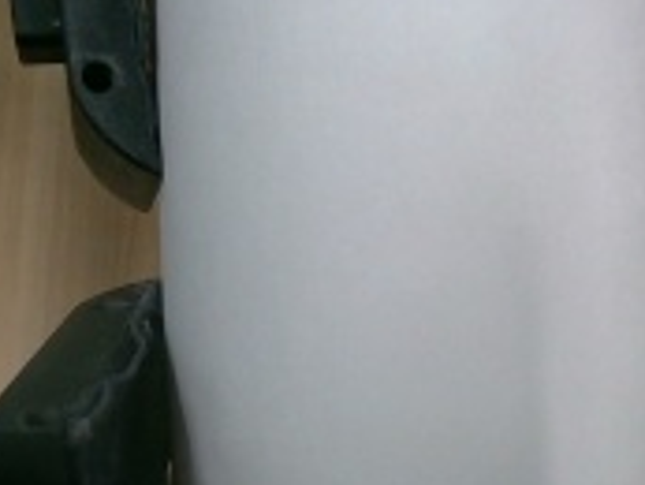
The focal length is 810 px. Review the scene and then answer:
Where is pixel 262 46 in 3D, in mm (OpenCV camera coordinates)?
(-5, -18, 77)

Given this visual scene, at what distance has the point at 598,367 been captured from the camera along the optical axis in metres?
0.071

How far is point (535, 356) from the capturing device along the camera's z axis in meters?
0.070

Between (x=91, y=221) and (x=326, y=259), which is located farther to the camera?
(x=91, y=221)

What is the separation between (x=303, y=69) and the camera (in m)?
0.075

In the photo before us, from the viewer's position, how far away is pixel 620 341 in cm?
7.2

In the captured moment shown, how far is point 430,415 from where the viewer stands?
2.73 inches

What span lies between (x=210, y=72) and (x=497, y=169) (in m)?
0.030

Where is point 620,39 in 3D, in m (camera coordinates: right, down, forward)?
(0.028, -0.019, 0.076)

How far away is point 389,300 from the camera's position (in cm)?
7.1

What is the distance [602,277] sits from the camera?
0.237 feet

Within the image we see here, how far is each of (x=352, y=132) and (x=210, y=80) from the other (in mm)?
17

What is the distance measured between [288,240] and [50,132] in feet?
0.874

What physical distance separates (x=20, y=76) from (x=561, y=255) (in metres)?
0.314

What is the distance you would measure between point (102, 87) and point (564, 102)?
3.03 inches

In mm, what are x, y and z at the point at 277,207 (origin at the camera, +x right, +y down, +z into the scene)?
(-4, -3, 75)

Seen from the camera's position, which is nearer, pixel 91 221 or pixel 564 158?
pixel 564 158

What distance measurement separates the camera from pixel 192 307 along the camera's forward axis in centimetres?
8.1

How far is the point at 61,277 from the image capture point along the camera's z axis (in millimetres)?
269
